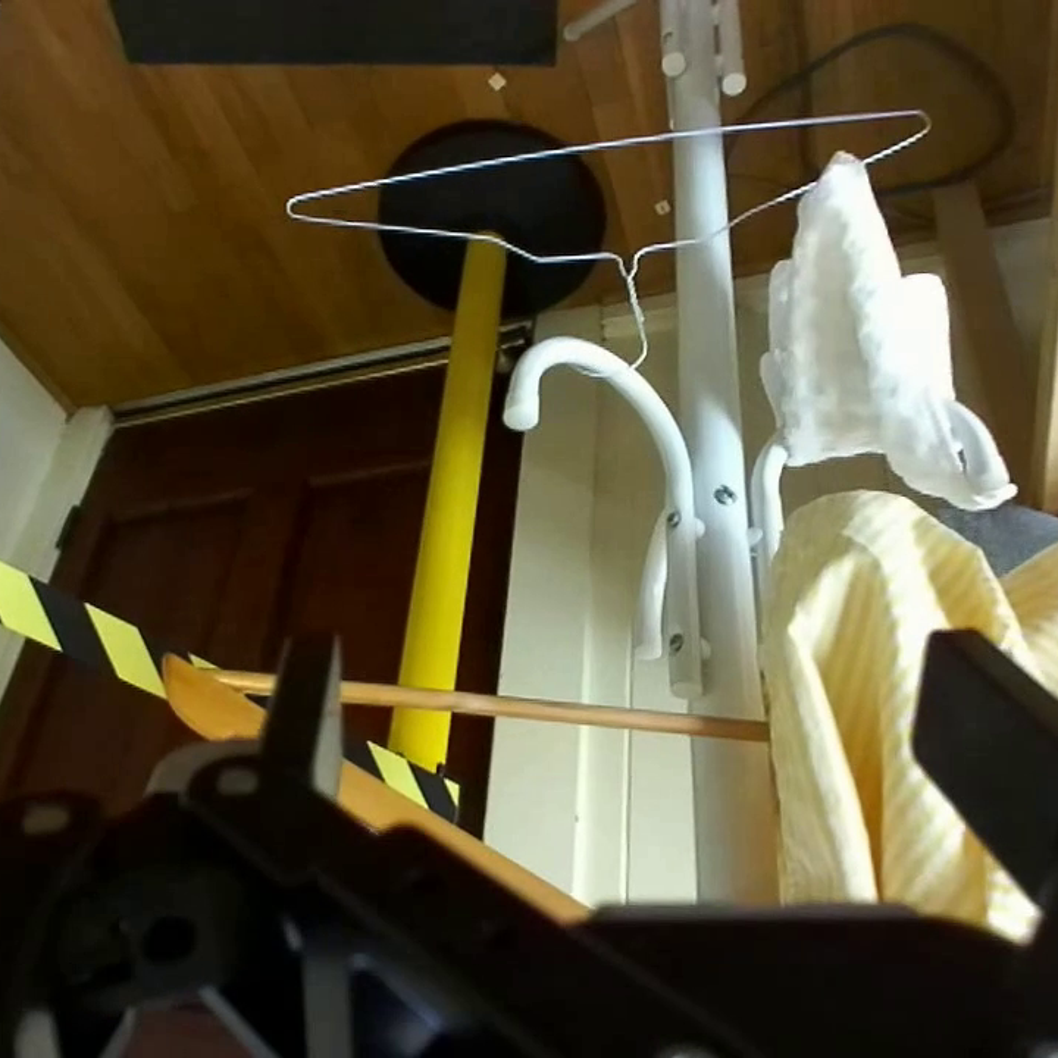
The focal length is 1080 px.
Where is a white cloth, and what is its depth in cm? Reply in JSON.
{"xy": [850, 340], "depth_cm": 60.0}
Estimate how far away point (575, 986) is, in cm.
7.7
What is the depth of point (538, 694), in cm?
135.7
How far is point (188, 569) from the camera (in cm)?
179.3
